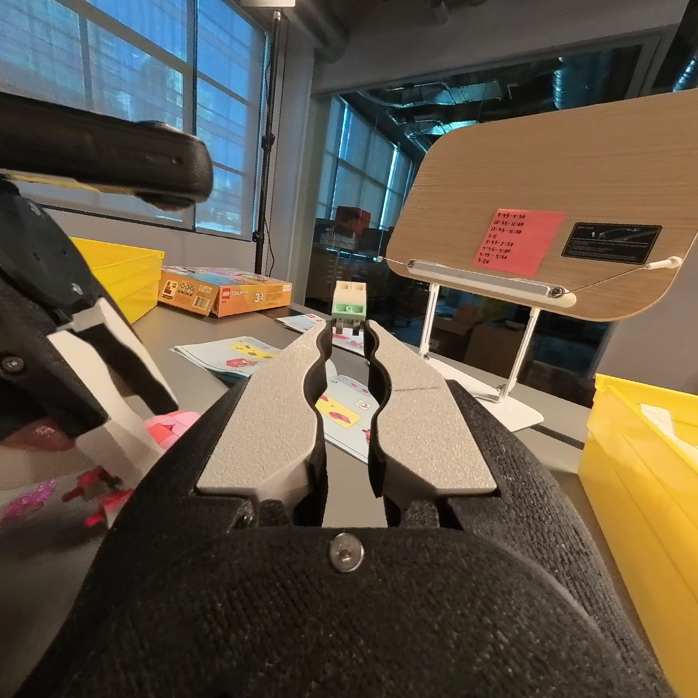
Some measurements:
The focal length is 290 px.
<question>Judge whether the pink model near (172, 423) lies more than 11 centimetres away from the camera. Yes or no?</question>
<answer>Yes</answer>
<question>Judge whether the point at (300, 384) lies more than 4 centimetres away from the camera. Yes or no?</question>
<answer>Yes</answer>
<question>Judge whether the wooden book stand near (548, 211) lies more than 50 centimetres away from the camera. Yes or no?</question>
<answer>No</answer>
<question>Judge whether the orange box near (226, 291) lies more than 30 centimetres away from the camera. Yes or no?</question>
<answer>Yes</answer>
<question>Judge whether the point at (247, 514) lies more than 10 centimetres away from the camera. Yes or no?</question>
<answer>No</answer>
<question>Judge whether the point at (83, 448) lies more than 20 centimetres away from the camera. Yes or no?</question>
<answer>No</answer>
